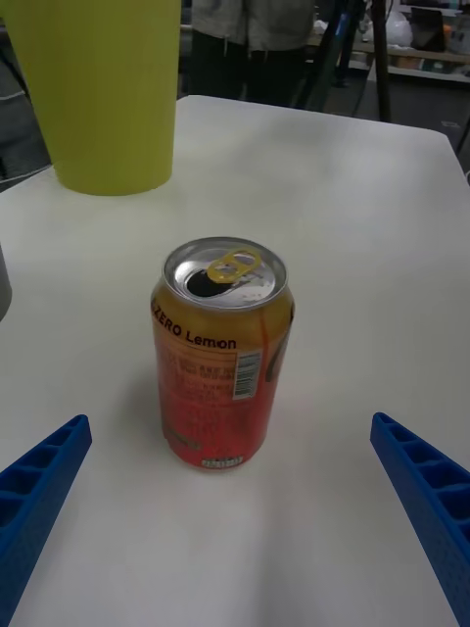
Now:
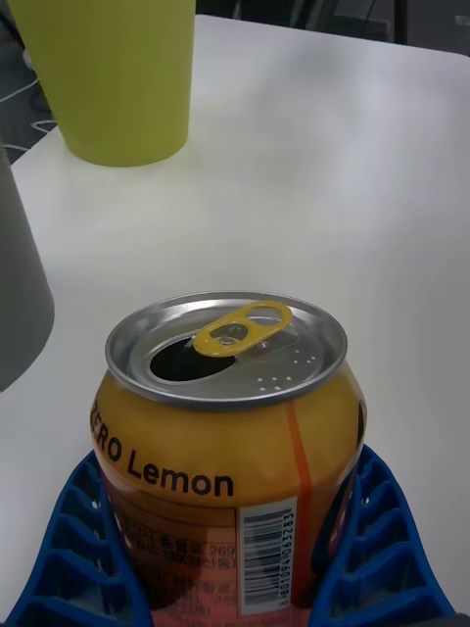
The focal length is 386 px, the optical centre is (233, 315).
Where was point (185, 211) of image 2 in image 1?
[160, 231]
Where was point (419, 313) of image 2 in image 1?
[375, 322]
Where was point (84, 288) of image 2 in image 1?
[49, 286]
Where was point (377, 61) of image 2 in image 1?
[357, 133]
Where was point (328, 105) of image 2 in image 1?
[307, 161]
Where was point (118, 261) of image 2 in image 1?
[87, 266]
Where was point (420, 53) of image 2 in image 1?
[396, 129]
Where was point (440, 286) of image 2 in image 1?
[398, 301]
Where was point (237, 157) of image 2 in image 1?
[216, 194]
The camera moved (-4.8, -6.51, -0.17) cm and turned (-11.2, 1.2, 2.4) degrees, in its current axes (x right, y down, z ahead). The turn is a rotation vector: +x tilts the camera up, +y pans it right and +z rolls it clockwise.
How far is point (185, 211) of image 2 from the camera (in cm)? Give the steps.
Same point in image 1: (160, 231)
Lens distortion: small
Corrected for the turn = (160, 231) rotated by (11.2, -1.2, -2.4) degrees = (141, 150)
Shift in y = 150 - 211 = -61 px
Pixels from centre = 150 - 315 = -165 px
Depth = (focal length · move down - pixels from centre · move ahead) / shift = (386 · (-6.51) - (-165) · (-0.17)) / (-61) = (-2512.86 - 28.05) / (-61) = -2540.91 / (-61) = 41.7 cm
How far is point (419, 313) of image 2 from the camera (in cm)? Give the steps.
Same point in image 1: (375, 322)
Lens distortion: small
Corrected for the turn = (375, 322) rotated by (11.2, -1.2, -2.4) degrees = (367, 240)
Shift in y = 240 - 313 = -73 px
Pixels from centre = 240 - 315 = -75 px
Depth = (focal length · move down - pixels from centre · move ahead) / shift = (386 · (-6.51) - (-75) · (-0.17)) / (-73) = (-2512.86 - 12.75) / (-73) = -2525.61 / (-73) = 34.6 cm
